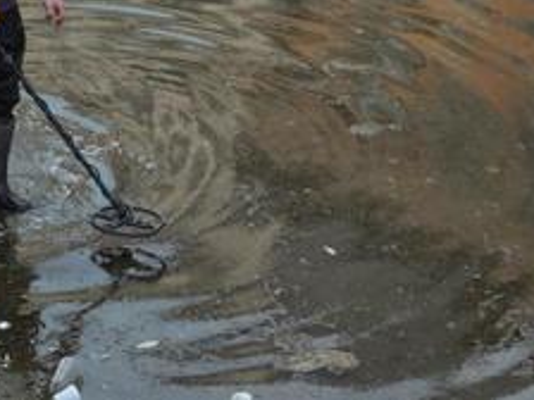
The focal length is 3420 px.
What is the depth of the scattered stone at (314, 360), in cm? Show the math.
Opposite edges: (279, 363), (359, 363)
Actual size ≈ 29.8 cm
Apparent size = 359 − 279 = 80 px
Depth = focal length × actual size / apparent size = 3420 × 29.8 / 80 = 1274.0 cm
